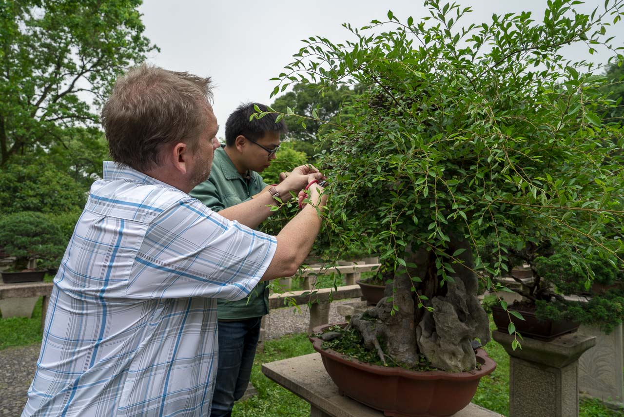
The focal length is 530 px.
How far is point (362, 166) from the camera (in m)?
1.54
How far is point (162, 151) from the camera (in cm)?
138.9
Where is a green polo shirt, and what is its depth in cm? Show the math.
Pixel: (223, 198)
Opposite edges: (222, 147), (247, 318)
Size in pixels = √((247 − 222)² + (318 − 147)²) = 173 px
Physical size ≈ 66.9 cm
Distance from the camera = focal length × physical size ÷ size in pixels = 530 × 66.9 ÷ 173 = 205.0 cm
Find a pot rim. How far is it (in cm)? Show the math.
Pixel: (400, 370)
Opposite edges: (312, 346), (490, 372)
Size in pixels = √((490 − 312)² + (372 − 346)²) = 180 px
Physical size ≈ 55.9 cm
Distance from the camera = focal length × physical size ÷ size in pixels = 530 × 55.9 ÷ 180 = 164.6 cm
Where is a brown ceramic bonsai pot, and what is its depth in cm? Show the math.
Pixel: (532, 323)
Opposite edges: (492, 316), (575, 331)
Size in pixels = √((575 − 492)² + (331 − 316)²) = 84 px
Physical size ≈ 42.5 cm
Distance from the camera = focal length × physical size ÷ size in pixels = 530 × 42.5 ÷ 84 = 268.2 cm
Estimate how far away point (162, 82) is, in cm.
139.0
